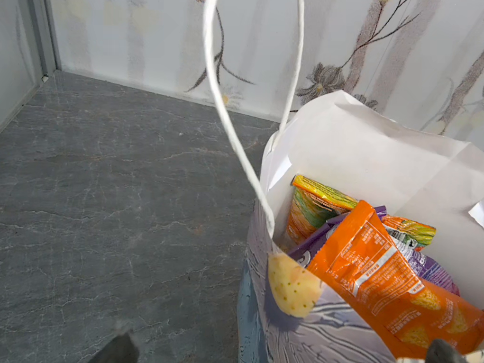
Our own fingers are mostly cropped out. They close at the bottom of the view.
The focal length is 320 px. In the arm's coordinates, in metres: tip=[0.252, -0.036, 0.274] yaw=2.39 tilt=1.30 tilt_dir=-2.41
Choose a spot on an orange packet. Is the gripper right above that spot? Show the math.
Orange packet: pixel (410, 312)
Spot straight below the gripper: below the picture
Offset right in the picture ≈ 0.122 m
Offset up in the picture ≈ 0.064 m
Picture right, in the arm's axes = (cos(yaw), sin(yaw)) = (cos(2.39), sin(2.39)) = (-0.731, 0.683)
Picture up, in the arm's axes = (-sin(yaw), cos(yaw)) = (-0.683, -0.731)
Move = offset right · picture right + offset up · picture up = 0.122 · (-0.731, 0.683) + 0.064 · (-0.683, -0.731) = (-0.133, 0.037) m
Goal = tip + move = (0.252, -0.036) + (-0.133, 0.037) = (0.119, 0.001) m
Length of the move = √((-0.133)² + 0.037²) = 0.138 m
Lined up (within 0.02 m)? 0.138 ≥ 0.02, so no
